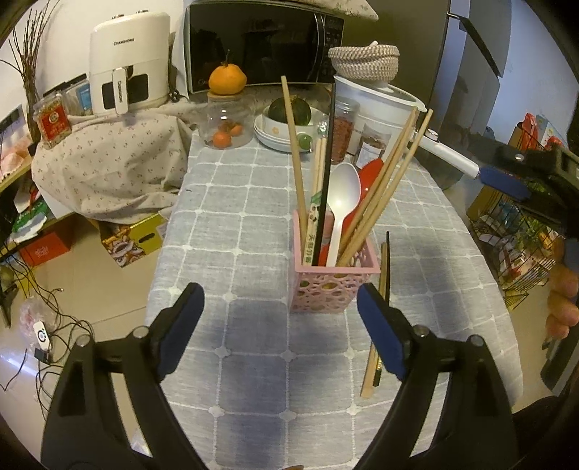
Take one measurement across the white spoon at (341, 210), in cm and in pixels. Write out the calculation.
Actual size: about 9.4 cm
Edge pixels: (337, 254), (347, 162)
Size in the image = sqrt((347 - 337)^2 + (254 - 162)^2) = 93 px
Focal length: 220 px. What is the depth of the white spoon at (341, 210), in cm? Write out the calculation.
Depth = focal length * actual size / size in the image = 220 * 9.4 / 93 = 22.2 cm
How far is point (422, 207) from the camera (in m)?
0.403
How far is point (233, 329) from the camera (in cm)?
22.9
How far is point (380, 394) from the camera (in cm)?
17.8
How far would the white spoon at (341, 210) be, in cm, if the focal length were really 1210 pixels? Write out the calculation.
Depth = focal length * actual size / size in the image = 1210 * 9.4 / 93 = 122.3 cm
